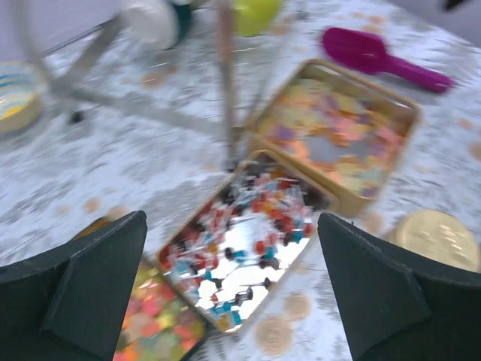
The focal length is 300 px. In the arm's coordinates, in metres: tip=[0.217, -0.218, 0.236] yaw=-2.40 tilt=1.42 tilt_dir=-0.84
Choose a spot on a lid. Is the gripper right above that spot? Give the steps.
Lid: at (430, 233)
Spot straight below the gripper: (227, 298)
Gap right in the image ≈ 0.214 m
Gap up in the image ≈ 0.055 m
Image right, in the arm's axes = (cos(yaw), sin(yaw)) = (cos(-2.40), sin(-2.40)) = (-0.737, -0.675)
Image up, in the arm's axes = (-sin(yaw), cos(yaw)) = (0.675, -0.737)
Move = gap right × image right + gap up × image up = 0.214 × (-0.737, -0.675) + 0.055 × (0.675, -0.737) = (-0.121, -0.185) m
New position = tip + move = (0.217, -0.218) + (-0.121, -0.185) = (0.096, -0.403) m
Distance to move = √((-0.121)² + (-0.185)²) = 0.221 m
Lined up (within 0.02 m)? 0.221 ≥ 0.02, so no
